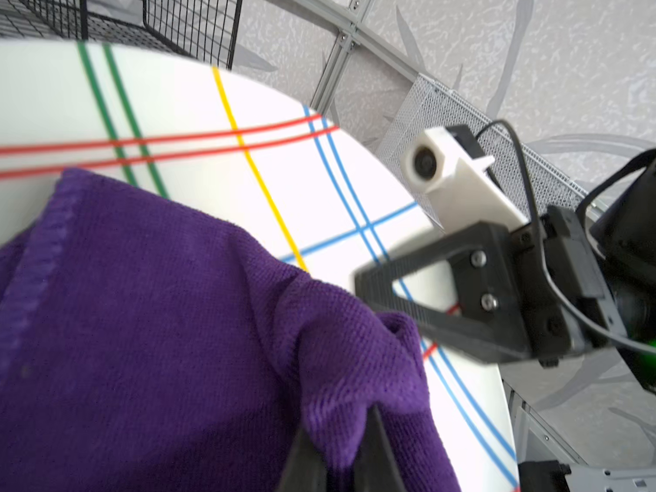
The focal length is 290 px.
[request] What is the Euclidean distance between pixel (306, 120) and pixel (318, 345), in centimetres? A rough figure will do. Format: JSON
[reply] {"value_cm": 12}
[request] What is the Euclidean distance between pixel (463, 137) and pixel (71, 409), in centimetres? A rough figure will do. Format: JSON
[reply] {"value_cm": 22}
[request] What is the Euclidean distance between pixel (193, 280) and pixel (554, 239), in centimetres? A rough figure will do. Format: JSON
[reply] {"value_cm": 15}
